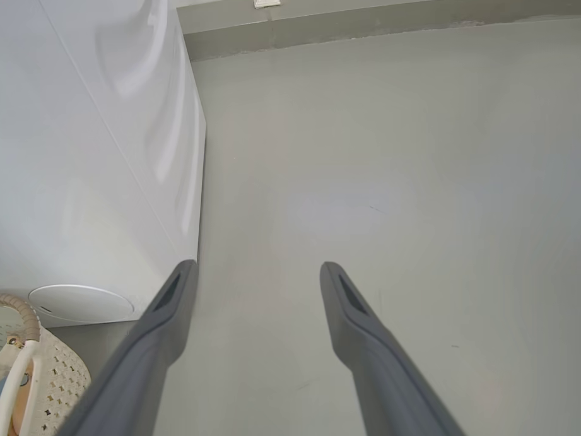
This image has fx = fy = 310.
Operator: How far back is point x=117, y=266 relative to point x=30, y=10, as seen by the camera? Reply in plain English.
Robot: Close to 12 centimeters.
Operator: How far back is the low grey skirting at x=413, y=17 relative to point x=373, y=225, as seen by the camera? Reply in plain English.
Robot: Close to 36 centimeters.
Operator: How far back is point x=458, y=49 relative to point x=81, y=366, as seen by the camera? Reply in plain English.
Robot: Close to 46 centimeters.
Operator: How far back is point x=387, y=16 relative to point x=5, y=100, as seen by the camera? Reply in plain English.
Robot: Close to 69 centimeters.
